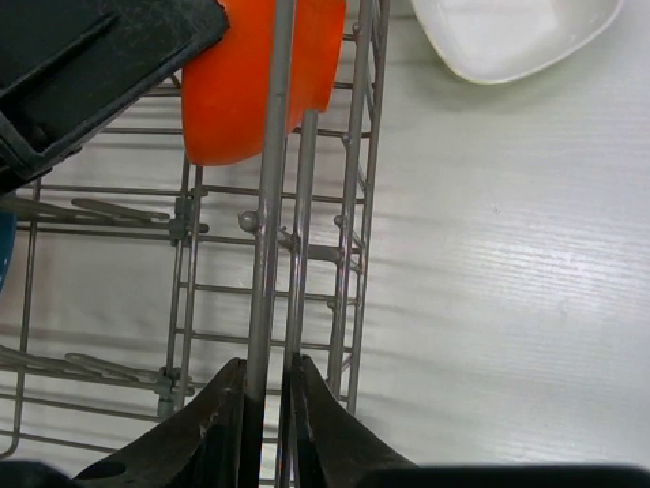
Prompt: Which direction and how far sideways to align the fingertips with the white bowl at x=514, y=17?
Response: My estimate is 14.2 cm to the right.

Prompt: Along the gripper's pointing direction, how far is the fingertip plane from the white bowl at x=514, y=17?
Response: Looks like 25.5 cm.

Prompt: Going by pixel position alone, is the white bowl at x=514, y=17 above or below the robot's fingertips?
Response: The white bowl at x=514, y=17 appears above the robot's fingertips in the image.

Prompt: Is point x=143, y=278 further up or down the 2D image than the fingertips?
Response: Point x=143, y=278 is further up in the 2D image.

